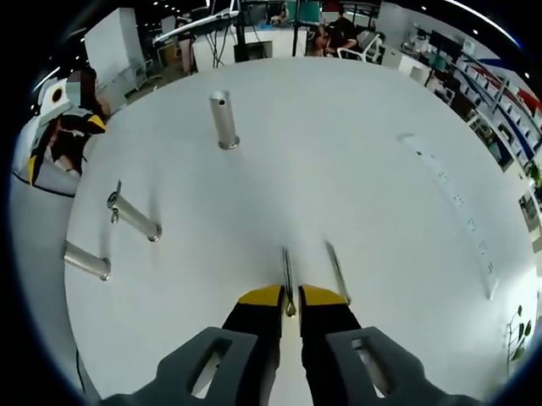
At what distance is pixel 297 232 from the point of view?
14.8 centimetres

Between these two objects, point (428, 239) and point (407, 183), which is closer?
point (428, 239)

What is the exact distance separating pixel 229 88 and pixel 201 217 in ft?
0.914

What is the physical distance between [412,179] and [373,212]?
91 mm

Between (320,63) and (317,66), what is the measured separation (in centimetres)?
4.1

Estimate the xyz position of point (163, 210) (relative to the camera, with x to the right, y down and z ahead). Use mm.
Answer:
(-120, 3, 155)

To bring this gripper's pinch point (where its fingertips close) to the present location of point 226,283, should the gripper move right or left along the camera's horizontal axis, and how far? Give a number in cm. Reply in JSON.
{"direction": "left", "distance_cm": 4.6}

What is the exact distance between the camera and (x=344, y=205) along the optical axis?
0.530 ft

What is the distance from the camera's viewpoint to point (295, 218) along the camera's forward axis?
0.504 ft

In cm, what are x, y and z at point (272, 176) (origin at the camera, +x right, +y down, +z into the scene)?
(-0.9, -3.0, 17.6)

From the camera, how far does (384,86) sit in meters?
0.346

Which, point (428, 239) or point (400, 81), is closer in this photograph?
point (428, 239)

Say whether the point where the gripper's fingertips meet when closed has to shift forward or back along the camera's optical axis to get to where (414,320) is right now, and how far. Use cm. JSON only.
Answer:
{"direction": "back", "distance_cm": 2.1}

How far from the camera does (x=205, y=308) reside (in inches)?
4.49

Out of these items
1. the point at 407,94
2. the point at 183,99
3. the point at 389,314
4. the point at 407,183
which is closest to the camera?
the point at 389,314

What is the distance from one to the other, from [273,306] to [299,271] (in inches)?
2.05

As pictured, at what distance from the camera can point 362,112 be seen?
0.250 meters

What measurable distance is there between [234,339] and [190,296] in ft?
0.277

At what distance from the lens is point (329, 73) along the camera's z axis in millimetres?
349

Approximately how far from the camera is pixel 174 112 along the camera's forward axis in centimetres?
25.0

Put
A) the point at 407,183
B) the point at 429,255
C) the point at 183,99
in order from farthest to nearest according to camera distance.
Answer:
the point at 183,99 → the point at 407,183 → the point at 429,255

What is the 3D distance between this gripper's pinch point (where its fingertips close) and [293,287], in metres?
0.005

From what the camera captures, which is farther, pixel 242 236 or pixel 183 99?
pixel 183 99

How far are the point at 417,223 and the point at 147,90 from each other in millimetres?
4035

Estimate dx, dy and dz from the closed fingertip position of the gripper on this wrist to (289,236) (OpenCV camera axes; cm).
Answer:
(0.2, -3.8, 2.0)

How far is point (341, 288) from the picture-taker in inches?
4.92

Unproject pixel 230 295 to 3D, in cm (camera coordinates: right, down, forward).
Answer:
(-3.8, 6.7, 12.1)
